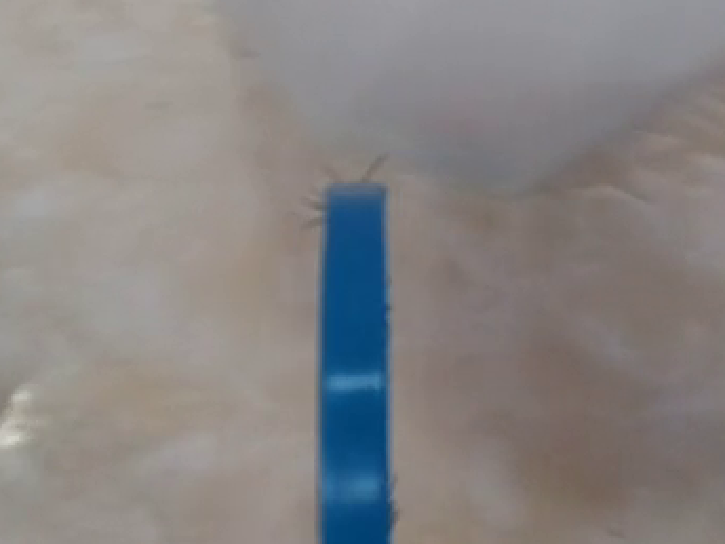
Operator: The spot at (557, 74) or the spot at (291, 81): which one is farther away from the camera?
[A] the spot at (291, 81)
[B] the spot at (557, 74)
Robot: [A] the spot at (291, 81)
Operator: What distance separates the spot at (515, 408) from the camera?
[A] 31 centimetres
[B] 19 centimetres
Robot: [A] 31 centimetres
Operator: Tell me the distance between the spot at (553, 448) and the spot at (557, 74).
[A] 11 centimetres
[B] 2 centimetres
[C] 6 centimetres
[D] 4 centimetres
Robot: [A] 11 centimetres
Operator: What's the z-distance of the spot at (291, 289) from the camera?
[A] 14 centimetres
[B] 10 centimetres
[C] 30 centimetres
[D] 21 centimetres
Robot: [C] 30 centimetres
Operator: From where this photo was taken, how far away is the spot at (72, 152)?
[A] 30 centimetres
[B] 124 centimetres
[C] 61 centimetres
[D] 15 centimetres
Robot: [A] 30 centimetres
